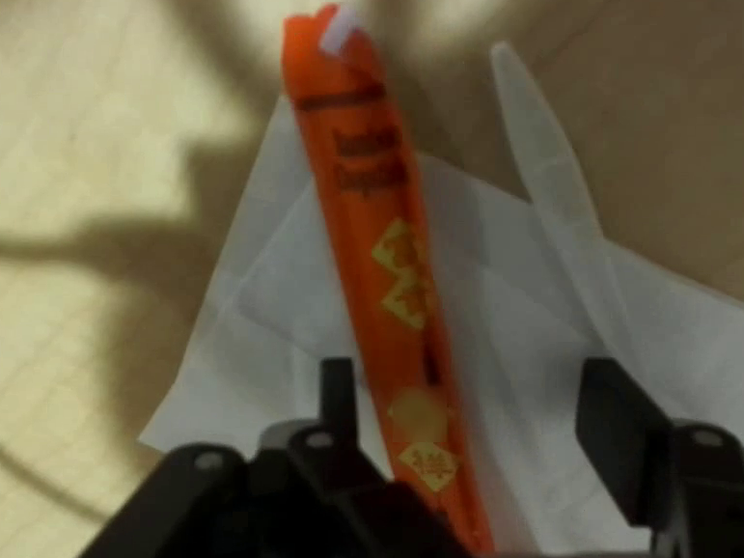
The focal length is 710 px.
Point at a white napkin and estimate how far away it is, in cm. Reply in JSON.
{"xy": [741, 374], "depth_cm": 17.5}
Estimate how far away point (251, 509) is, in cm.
11.4
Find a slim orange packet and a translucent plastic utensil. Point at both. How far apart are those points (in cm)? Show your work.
Slim orange packet: pixel (351, 127), depth ≈ 14.2 cm
Translucent plastic utensil: pixel (544, 156), depth ≈ 15.1 cm
Difference across the image ≈ 4.1 cm
Depth difference = 15.1 − 14.2 = 0.9 cm
Distance = √(difference across the image² + depth difference²) = √(4.1² + 0.9²) = 4.2 cm
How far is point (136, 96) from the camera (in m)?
0.15
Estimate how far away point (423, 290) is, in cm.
15.7
